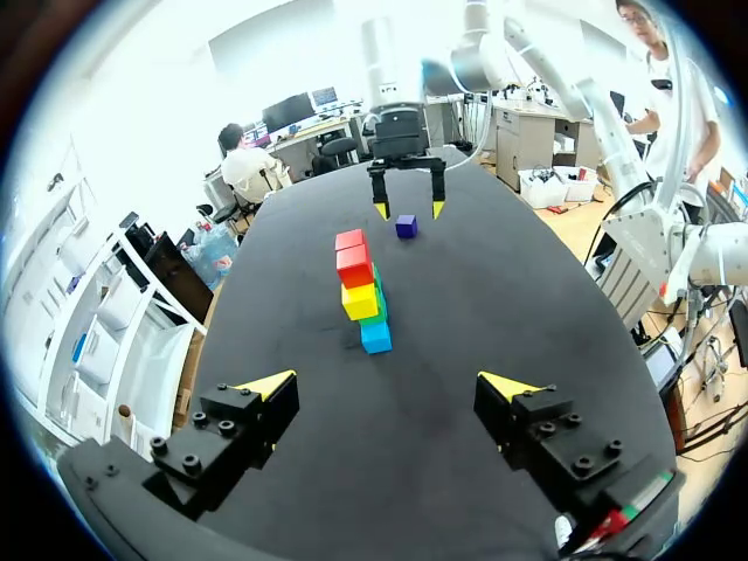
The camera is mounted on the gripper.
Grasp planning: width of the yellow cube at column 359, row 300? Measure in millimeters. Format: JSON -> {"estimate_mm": 34}
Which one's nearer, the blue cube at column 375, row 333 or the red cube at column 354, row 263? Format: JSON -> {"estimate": "red cube"}
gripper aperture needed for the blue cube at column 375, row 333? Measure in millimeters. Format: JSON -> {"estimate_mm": 34}
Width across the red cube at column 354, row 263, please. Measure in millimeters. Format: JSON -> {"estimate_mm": 33}
